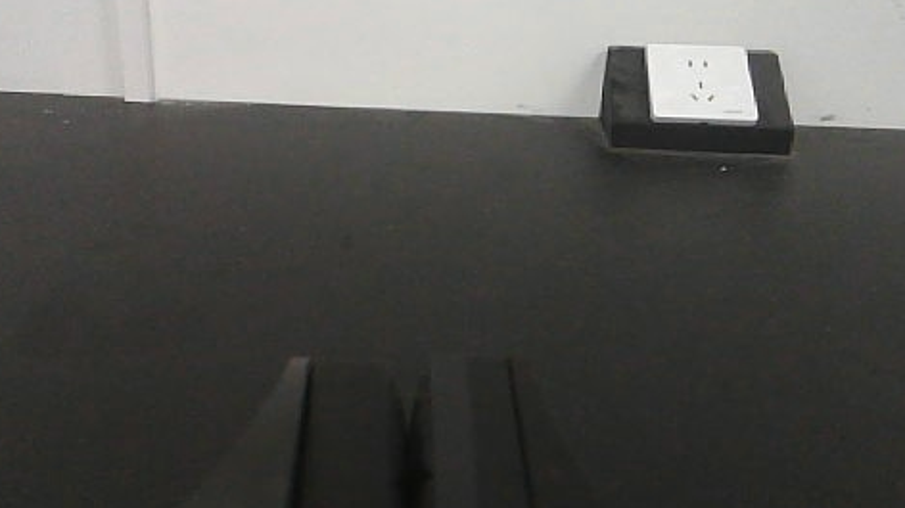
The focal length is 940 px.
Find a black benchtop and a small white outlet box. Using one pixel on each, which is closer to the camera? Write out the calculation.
Black benchtop: pixel (787, 353), depth ≈ 48.6 cm
Small white outlet box: pixel (696, 81), depth ≈ 79.3 cm
Compare the depths: 48.6 < 79.3
Closer to the camera: black benchtop
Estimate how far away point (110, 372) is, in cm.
45.0
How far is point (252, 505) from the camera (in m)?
0.087
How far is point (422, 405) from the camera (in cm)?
10.7
